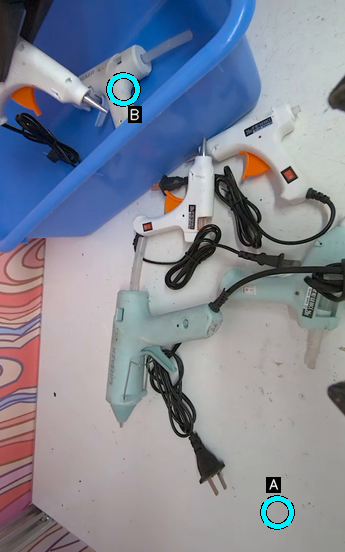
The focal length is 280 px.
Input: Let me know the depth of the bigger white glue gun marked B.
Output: ~374mm
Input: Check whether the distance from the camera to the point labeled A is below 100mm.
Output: no
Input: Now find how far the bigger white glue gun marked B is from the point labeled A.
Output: ~533mm
